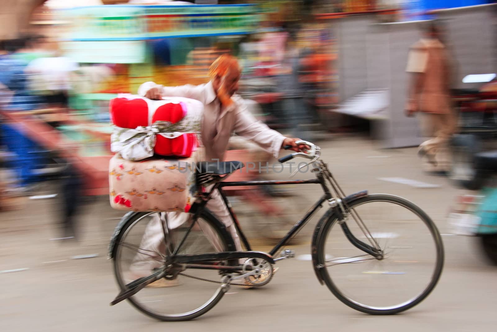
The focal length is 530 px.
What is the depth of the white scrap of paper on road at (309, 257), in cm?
412.9
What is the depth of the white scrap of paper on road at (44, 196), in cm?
609.8
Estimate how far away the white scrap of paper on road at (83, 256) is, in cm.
437.1
